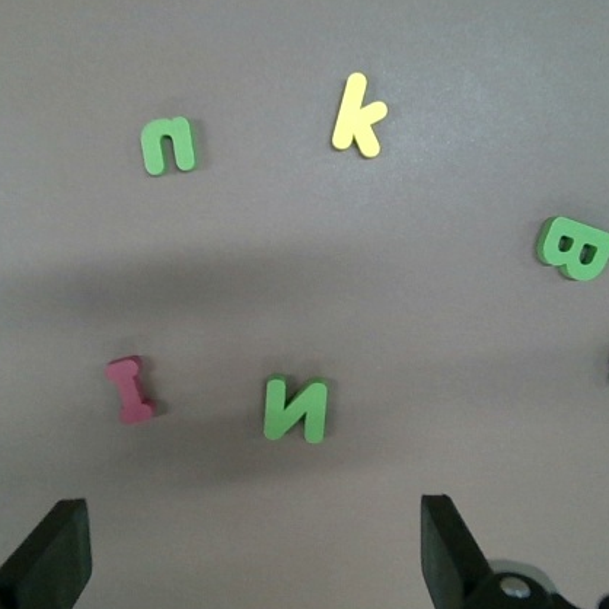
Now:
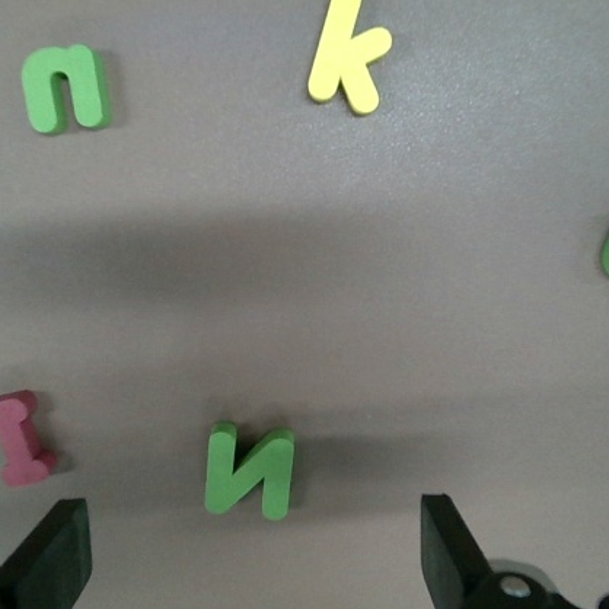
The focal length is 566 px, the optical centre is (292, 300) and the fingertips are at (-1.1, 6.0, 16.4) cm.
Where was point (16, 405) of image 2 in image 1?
[130, 364]
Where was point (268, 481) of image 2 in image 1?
[309, 415]
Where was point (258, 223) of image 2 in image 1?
[299, 234]
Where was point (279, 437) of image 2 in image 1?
[316, 382]
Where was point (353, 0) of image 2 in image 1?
[361, 84]
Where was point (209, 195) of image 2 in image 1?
[265, 215]
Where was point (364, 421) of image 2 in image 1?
[376, 371]
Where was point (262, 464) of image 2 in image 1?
[304, 402]
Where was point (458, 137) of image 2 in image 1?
[434, 171]
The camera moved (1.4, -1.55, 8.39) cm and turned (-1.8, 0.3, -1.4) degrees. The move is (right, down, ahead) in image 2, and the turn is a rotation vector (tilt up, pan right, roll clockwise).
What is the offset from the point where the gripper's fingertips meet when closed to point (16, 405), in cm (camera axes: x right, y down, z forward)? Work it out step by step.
Match in image 1: (130, 364)
Lens distortion: small
With the camera's turn undone = (130, 364) rotated by (1.8, -0.3, 1.4) degrees = (126, 342)
Shift in x = 126 - 16 = 110 px
Pixels from centre = 126 - 292 = -166 px
Depth = (focal length · move right - pixels from centre · move ahead) / shift = (566 · 1.4 - (-166) · 8.39) / 110 = (792.4 - (-1392.74)) / 110 = 2185.14 / 110 = 19.9 cm
Right of the camera = (x - centre x) · depth / focal length = (16 - 292) · 19.9 / 566 = -9.7 cm
Down from the camera = (y - centre y) · depth / focal length = (405 - 300) · 19.9 / 566 = 3.7 cm
From the fingertips = (right, down, depth) - fingertips = (-9.7, 3.7, 19.9) - (-1.1, 6.0, 16.4) = (-8.6, -2.3, 3.5) cm
Between the fingers? no
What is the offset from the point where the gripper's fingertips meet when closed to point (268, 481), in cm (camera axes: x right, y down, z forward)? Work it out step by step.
Match in image 1: (309, 415)
Lens distortion: small
With the camera's turn undone = (309, 415) rotated by (1.8, -0.3, 1.4) degrees = (303, 397)
Shift in y = 397 - 481 = -84 px
Pixels from centre = 397 - 300 = 97 px
Depth = (focal length · move down - pixels from centre · move ahead) / shift = (566 · (-1.55) - 97 · 8.39) / (-84) = (-877.3 - 813.83) / (-84) = -1691.13 / (-84) = 20.1 cm
Right of the camera = (x - centre x) · depth / focal length = (268 - 292) · 20.1 / 566 = -0.9 cm
Down from the camera = (y - centre y) · depth / focal length = (481 - 300) · 20.1 / 566 = 6.4 cm
From the fingertips = (right, down, depth) - fingertips = (-0.9, 6.4, 20.1) - (-1.1, 6.0, 16.4) = (0.2, 0.4, 3.7) cm
Between the fingers? no
